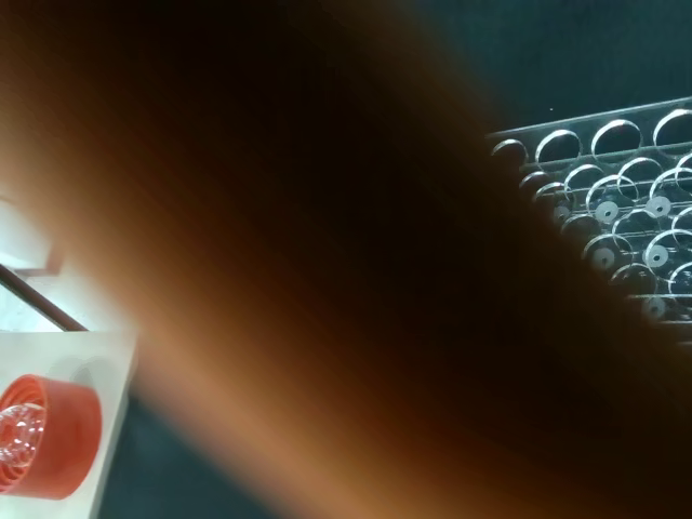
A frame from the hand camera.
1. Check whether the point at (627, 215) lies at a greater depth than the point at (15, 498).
No.
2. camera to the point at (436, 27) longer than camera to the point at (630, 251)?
Yes.
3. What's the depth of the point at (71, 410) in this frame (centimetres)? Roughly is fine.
~53 cm.
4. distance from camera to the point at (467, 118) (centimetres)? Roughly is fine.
~41 cm.
